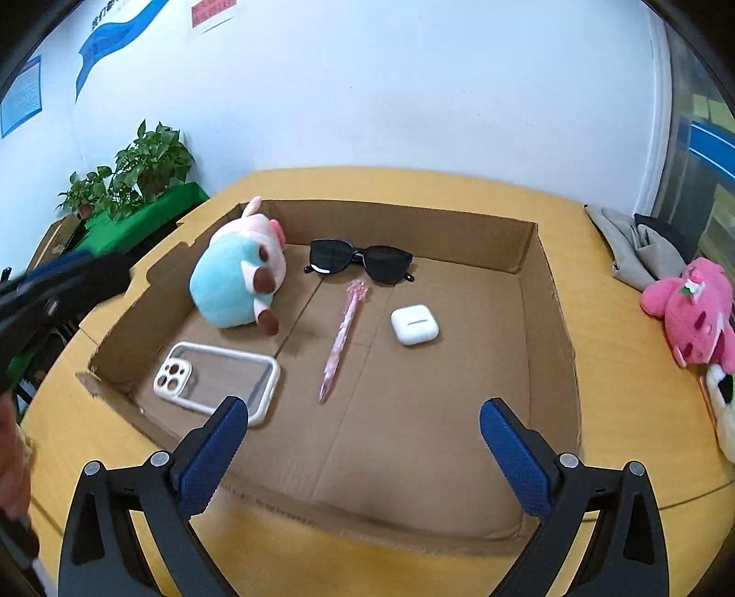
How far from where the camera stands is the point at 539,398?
0.670ft

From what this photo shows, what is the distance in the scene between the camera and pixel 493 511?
166mm

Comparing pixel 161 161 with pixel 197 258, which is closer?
pixel 197 258

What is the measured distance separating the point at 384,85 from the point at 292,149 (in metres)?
0.367

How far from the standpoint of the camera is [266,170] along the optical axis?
861 millimetres

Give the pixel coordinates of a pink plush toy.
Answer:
(694, 312)

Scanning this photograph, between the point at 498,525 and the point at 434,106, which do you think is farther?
the point at 434,106

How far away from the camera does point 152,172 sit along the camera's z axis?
2.420 ft

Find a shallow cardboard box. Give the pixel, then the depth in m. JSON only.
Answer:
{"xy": [547, 294], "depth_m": 0.230}

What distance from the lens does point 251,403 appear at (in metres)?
0.248

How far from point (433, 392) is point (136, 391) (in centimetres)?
34.7

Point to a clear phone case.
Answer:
(216, 377)

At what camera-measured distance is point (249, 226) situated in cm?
30.6

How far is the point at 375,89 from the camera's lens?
57.5 centimetres

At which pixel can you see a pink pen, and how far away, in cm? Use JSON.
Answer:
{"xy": [342, 338], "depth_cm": 29.3}

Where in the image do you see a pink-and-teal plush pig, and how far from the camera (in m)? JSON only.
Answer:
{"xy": [237, 276], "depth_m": 0.256}

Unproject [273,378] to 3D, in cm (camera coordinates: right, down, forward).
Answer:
(-8.9, 6.2, 26.3)

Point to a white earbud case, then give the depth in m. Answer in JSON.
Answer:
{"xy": [415, 324], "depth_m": 0.285}

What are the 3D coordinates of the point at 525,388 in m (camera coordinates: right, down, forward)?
(0.158, 0.071, 0.236)

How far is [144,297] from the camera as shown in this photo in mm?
267

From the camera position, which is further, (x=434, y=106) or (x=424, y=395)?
(x=434, y=106)

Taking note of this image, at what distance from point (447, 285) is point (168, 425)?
14.60 inches

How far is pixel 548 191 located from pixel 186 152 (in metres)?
1.297
